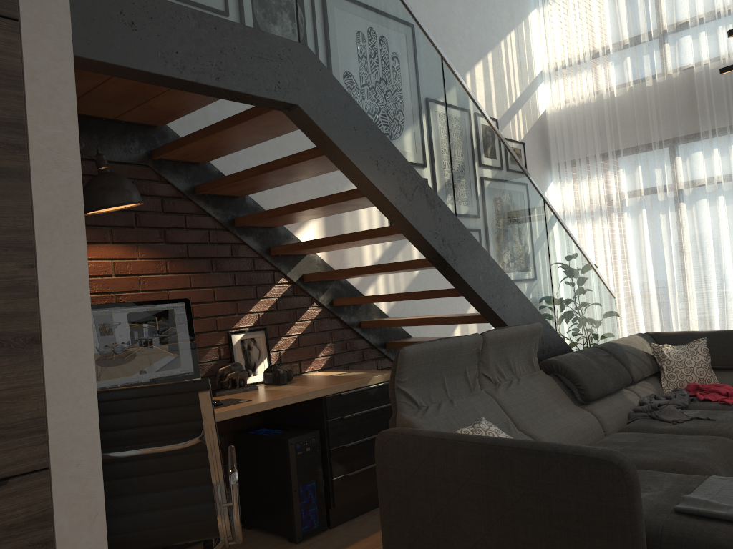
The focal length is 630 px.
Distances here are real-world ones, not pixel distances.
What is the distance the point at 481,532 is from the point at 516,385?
116 cm

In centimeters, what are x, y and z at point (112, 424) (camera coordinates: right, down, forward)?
(-81, 48, 203)

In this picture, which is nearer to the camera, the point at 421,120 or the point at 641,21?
the point at 421,120

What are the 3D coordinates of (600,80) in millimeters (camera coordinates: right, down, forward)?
(2411, -1999, 6530)

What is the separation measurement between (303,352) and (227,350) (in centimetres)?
58

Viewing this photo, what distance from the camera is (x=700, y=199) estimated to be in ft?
19.5

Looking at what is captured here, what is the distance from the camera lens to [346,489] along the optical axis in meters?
3.40

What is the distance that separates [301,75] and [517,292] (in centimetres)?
188

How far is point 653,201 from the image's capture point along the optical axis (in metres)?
6.20

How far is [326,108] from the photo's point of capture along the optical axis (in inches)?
105

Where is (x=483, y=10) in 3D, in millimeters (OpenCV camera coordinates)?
(1132, -2559, 6142)

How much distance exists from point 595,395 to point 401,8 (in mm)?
2314

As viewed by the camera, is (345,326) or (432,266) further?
(345,326)

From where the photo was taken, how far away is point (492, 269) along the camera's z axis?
11.7ft

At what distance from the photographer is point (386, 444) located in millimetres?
2596

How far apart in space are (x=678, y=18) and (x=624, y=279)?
8.31 feet

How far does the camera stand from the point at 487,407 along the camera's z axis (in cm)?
302

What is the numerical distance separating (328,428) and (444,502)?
108 cm

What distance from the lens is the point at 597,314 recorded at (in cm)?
467

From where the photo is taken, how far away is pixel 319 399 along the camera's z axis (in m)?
3.38

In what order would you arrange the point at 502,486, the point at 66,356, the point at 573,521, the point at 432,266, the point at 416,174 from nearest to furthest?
the point at 66,356 < the point at 573,521 < the point at 502,486 < the point at 416,174 < the point at 432,266

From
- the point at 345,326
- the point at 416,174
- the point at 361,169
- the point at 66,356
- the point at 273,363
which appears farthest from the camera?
the point at 345,326

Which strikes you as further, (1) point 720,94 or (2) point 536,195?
(1) point 720,94
